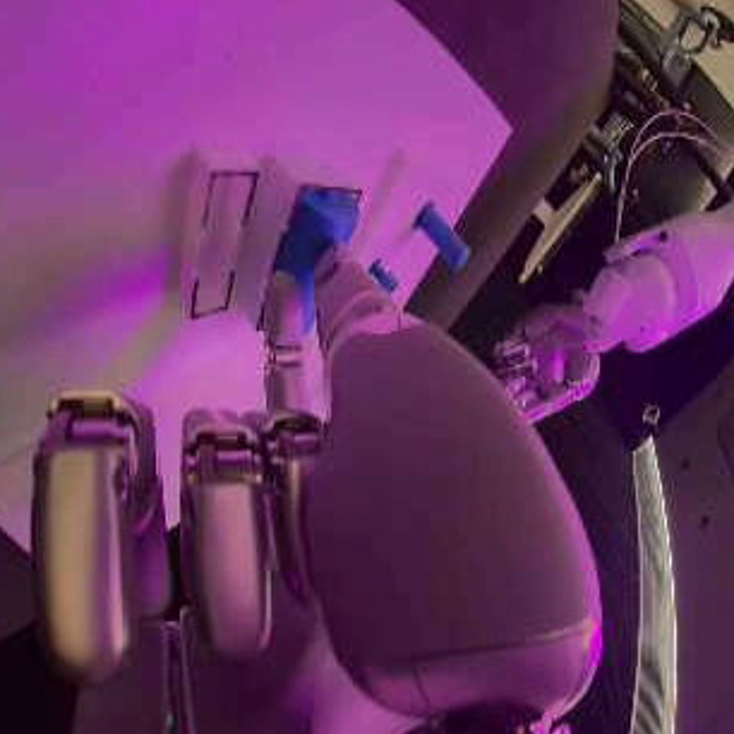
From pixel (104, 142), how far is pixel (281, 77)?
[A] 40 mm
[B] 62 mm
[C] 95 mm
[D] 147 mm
[B]

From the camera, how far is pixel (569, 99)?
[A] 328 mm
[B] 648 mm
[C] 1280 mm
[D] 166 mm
[A]

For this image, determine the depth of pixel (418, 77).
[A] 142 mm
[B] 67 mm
[A]

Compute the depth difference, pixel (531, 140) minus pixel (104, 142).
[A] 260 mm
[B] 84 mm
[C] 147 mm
[A]

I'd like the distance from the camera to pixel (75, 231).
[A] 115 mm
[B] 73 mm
[B]

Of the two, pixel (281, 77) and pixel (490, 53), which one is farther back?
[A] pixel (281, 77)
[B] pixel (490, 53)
[B]

